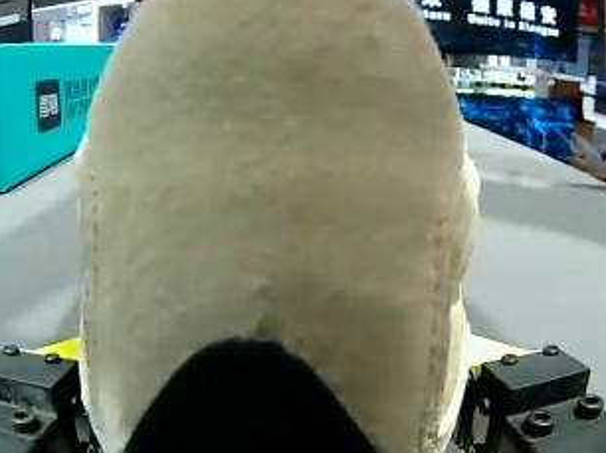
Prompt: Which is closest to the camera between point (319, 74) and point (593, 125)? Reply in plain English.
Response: Closer: point (319, 74)

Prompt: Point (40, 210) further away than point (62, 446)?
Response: Yes

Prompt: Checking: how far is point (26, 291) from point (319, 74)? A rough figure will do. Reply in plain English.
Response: About 20 cm apart.

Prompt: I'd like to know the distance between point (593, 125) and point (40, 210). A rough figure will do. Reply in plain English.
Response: Best guess: 428 cm.

